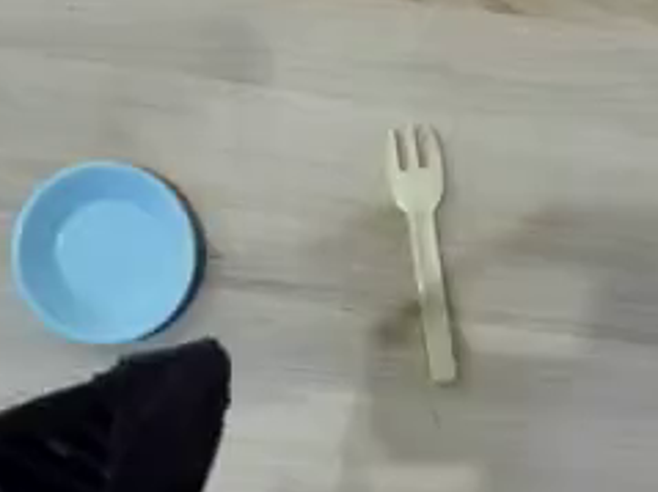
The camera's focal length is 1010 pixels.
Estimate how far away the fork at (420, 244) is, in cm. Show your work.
Real span ~ 11.0 cm
Opposite edges: (412, 124), (430, 377)
Apparent span = sqrt((430 - 412)**2 + (377 - 124)**2) = 254 px
Depth = focal length * real span / apparent span = 1010 * 11.0 / 254 = 43.7 cm
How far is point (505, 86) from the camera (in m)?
0.44
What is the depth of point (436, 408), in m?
0.44
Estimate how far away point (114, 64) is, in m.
0.44
